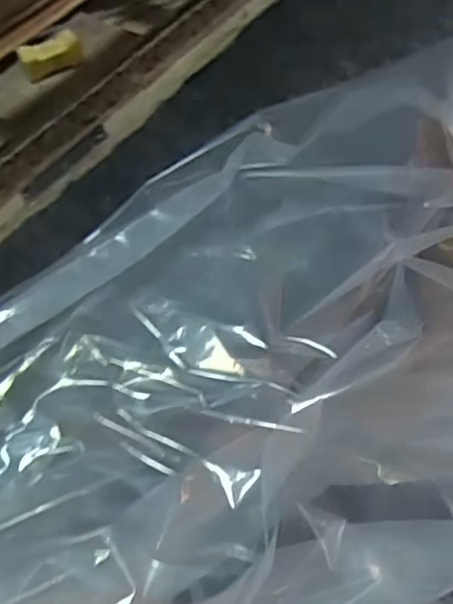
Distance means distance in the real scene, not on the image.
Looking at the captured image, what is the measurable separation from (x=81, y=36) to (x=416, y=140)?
0.966 feet

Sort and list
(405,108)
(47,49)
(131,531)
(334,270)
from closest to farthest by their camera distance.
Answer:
(131,531) → (334,270) → (405,108) → (47,49)

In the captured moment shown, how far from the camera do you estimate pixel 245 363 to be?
0.376m

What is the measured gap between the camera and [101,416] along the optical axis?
1.146 feet

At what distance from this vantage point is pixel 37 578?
27.3 centimetres

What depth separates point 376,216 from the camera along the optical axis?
0.442 meters

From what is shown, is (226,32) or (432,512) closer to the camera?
(432,512)

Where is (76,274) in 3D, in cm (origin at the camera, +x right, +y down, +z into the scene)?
(-8.8, -1.2, 36.0)

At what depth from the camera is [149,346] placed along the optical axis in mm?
380

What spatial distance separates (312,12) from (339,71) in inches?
3.00

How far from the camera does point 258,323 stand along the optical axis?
15.25 inches

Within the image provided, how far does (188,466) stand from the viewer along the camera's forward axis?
0.324 meters

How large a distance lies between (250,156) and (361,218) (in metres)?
0.088

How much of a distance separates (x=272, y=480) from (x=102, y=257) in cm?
16.7

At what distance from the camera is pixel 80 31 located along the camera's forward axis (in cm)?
58.8

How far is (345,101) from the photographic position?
0.463m

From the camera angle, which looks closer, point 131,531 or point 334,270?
point 131,531

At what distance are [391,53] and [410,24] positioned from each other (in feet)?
0.115

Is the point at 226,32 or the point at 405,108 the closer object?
the point at 405,108

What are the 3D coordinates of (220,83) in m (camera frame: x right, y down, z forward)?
(-0.007, -0.176, 0.565)

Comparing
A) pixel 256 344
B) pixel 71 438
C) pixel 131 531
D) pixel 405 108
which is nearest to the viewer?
pixel 131 531

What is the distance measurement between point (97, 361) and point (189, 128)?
0.794 feet

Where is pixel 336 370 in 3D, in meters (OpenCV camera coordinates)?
(0.067, 0.045, 0.367)
